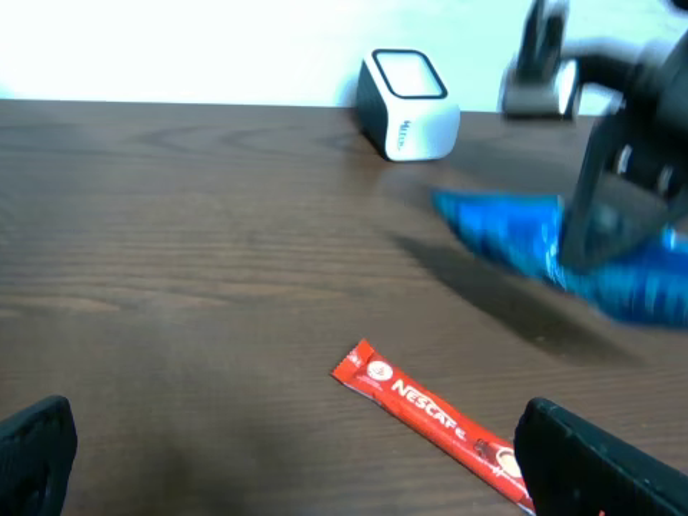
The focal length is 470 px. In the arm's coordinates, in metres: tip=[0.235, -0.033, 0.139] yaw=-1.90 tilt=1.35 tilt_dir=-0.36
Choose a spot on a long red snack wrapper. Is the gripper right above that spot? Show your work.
Long red snack wrapper: at (367, 373)
Going straight down, the gripper lands: below the image
Offset right in the image ≈ 0.061 m
Offset up in the image ≈ 0.123 m
Image right, in the arm's axes = (cos(yaw), sin(yaw)) = (cos(-1.90), sin(-1.90)) = (-0.323, -0.946)
Image up, in the arm's axes = (-sin(yaw), cos(yaw)) = (0.946, -0.323)
Move = offset right × image right + offset up × image up = 0.061 × (-0.323, -0.946) + 0.123 × (0.946, -0.323) = (0.097, -0.097) m
Goal = tip + move = (0.235, -0.033) + (0.097, -0.097) = (0.332, -0.130) m
Length of the move = √(0.097² + (-0.097)²) = 0.137 m
Lined up (within 0.02 m)? 0.137 ≥ 0.02, so no
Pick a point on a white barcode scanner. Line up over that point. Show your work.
White barcode scanner: at (409, 112)
Going straight down, the gripper lands: below the image
Offset right in the image ≈ 0.130 m
Offset up in the image ≈ 0.417 m
Image right, in the arm's axes = (cos(yaw), sin(yaw)) = (cos(-1.90), sin(-1.90)) = (-0.323, -0.946)
Image up, in the arm's axes = (-sin(yaw), cos(yaw)) = (0.946, -0.323)
Move = offset right × image right + offset up × image up = 0.130 × (-0.323, -0.946) + 0.417 × (0.946, -0.323) = (0.352, -0.258) m
Goal = tip + move = (0.235, -0.033) + (0.352, -0.258) = (0.587, -0.291) m
Length of the move = √(0.352² + (-0.258)²) = 0.436 m
Lined up to begin with (within 0.02 m)? 0.436 ≥ 0.02, so no
